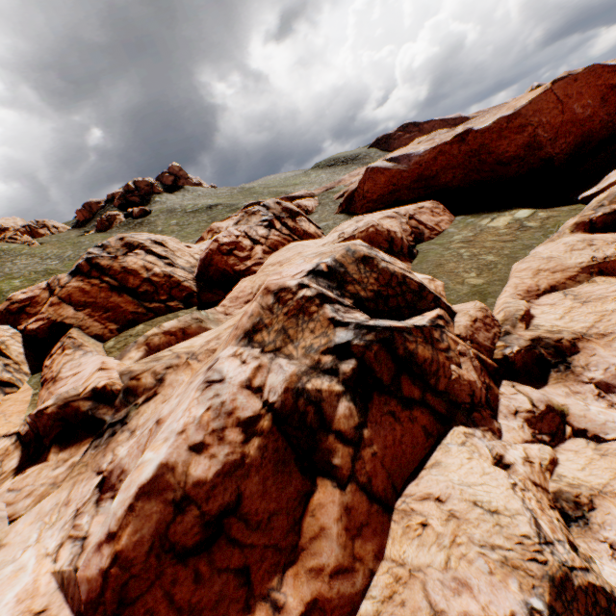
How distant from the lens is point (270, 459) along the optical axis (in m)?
7.93

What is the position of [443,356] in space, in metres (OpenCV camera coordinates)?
(4.69, 1.69, 10.69)

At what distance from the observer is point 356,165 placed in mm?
71625

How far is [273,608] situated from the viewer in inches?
262

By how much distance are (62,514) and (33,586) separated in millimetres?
2811

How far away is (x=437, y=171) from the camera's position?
3703cm

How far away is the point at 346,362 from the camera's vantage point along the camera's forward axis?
9.28 meters

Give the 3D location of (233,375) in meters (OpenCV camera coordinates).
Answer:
(-2.30, 2.09, 9.49)

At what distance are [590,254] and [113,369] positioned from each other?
26.0 m

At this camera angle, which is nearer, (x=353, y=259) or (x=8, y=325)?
(x=353, y=259)

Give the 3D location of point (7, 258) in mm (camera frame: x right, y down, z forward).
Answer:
(-51544, -8494, 52781)

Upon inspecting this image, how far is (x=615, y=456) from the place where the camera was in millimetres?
8820

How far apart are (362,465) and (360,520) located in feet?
3.90

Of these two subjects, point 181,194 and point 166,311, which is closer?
point 166,311

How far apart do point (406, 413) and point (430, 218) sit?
84.4 feet

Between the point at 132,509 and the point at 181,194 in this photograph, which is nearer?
the point at 132,509

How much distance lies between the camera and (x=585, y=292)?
14133 mm

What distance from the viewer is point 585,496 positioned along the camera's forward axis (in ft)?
27.3

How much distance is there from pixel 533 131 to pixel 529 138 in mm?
646

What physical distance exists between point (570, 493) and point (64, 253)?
7052 centimetres

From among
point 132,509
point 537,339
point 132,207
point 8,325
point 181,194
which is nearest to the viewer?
point 132,509

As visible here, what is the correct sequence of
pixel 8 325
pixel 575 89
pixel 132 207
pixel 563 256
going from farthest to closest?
pixel 132 207 > pixel 575 89 > pixel 8 325 > pixel 563 256

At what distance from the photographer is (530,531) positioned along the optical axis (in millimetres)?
6141
